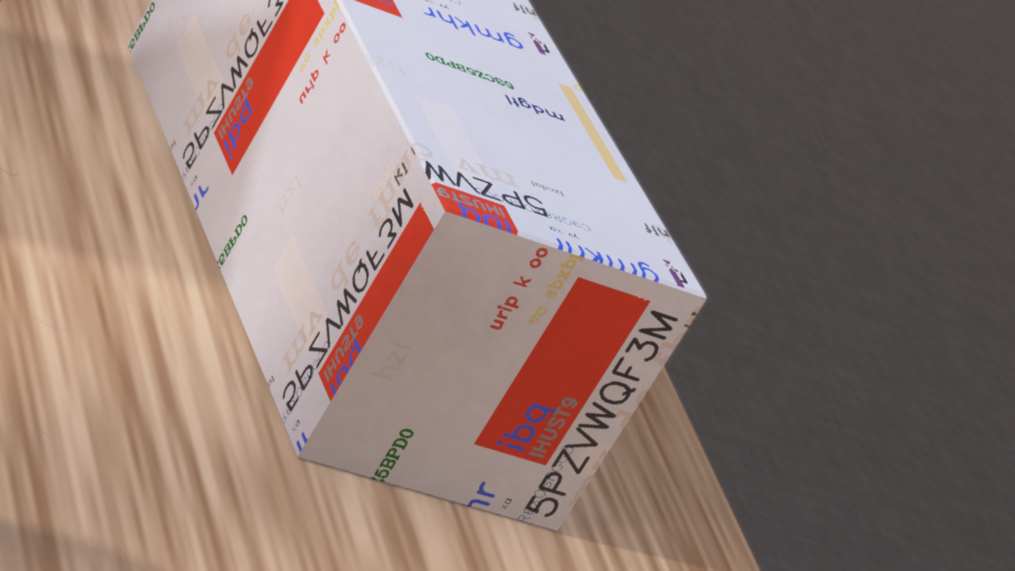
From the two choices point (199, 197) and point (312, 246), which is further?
point (199, 197)

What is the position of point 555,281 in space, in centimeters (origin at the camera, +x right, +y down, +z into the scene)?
(1.1, -0.1, 79.5)

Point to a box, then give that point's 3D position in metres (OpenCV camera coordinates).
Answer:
(421, 237), at (-0.019, -0.011, 0.780)

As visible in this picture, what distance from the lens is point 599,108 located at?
3.184m

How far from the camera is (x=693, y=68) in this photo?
341.4 cm

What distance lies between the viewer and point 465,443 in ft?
2.671

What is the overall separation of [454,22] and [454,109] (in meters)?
0.055

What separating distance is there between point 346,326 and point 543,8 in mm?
2552

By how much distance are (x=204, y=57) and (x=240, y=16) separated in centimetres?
1.8

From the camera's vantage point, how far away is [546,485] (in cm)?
82.9

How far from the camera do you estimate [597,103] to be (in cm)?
319.3

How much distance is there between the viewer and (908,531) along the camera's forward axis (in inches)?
108.05

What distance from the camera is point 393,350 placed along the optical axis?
0.792 metres

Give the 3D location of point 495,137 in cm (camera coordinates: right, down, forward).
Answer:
(-0.3, -3.5, 82.5)

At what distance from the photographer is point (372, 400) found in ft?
2.620

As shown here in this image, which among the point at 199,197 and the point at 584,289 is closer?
the point at 584,289

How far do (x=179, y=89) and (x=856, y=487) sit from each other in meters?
1.900

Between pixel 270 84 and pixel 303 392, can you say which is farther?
pixel 270 84
